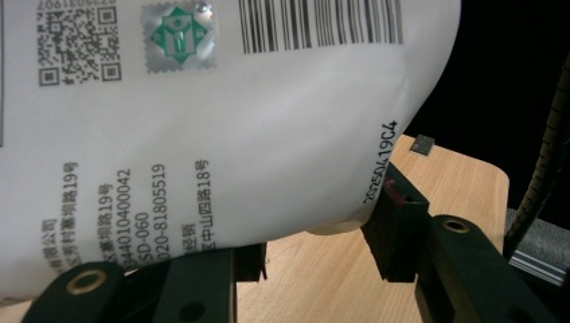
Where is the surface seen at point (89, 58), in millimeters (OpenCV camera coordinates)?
(-38, -20, 56)

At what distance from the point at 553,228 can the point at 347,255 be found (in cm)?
146.1

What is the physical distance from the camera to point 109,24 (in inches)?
2.21

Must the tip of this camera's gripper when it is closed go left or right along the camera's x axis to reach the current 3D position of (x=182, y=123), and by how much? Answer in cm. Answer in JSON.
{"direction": "left", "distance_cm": 3.0}

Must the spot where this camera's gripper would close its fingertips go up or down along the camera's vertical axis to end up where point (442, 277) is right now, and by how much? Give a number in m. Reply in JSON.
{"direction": "down", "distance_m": 0.017}

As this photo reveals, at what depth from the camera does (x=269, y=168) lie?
0.06 meters

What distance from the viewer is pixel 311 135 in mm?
60

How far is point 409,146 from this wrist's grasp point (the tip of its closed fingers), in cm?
27.4

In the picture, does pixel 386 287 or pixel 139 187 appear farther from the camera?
pixel 386 287

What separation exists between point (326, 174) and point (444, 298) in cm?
4.1

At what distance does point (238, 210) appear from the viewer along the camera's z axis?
6.1 centimetres

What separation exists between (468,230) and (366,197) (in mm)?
25

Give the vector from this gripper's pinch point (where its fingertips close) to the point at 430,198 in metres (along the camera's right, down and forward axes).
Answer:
(0.128, 0.027, 0.162)

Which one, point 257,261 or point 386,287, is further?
point 386,287

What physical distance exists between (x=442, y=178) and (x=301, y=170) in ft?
0.95

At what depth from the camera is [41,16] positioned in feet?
0.18

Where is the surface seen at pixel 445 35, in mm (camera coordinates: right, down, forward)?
(35, -28, 63)

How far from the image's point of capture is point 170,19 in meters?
0.06

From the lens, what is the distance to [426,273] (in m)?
0.07

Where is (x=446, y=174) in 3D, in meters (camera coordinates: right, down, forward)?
(0.171, 0.013, 0.308)

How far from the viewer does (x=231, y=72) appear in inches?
2.29

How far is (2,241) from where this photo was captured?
54mm

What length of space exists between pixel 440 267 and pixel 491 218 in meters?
0.25

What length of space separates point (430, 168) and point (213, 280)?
31.2 centimetres

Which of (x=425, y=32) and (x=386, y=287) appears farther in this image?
(x=386, y=287)
